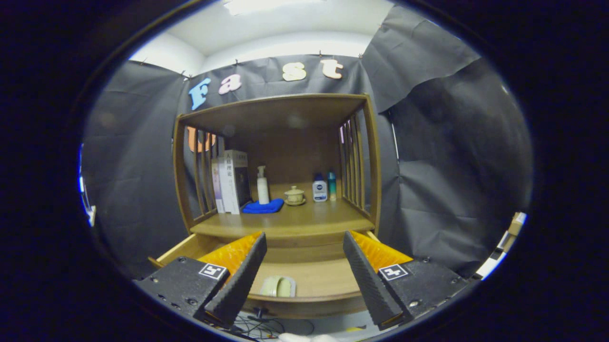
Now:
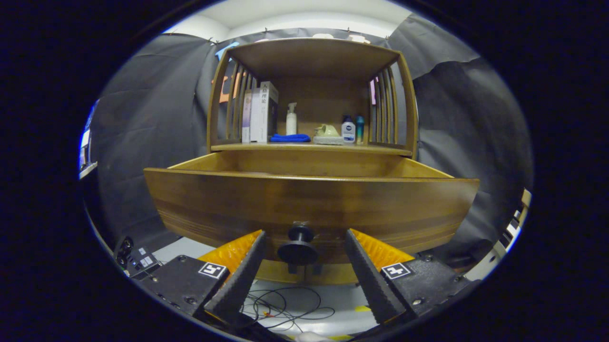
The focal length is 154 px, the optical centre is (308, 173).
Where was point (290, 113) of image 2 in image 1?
[260, 178]
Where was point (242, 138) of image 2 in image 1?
[218, 209]
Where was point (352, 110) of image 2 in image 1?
[324, 163]
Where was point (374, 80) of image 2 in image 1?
[342, 126]
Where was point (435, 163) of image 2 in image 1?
[416, 197]
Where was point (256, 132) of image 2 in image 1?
[228, 204]
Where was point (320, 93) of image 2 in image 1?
[288, 149]
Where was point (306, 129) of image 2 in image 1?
[278, 192]
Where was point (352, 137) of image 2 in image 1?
[324, 195]
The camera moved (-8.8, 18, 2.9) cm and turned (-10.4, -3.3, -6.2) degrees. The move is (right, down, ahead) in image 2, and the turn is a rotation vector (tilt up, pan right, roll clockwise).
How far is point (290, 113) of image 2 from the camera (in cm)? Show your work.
Same point in image 1: (260, 178)
Lens distortion: too large to triangulate
Estimated depth ≈ 61.4 cm
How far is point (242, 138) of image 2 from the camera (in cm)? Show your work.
Same point in image 1: (218, 209)
Lens distortion: too large to triangulate
Estimated depth ≈ 53.3 cm
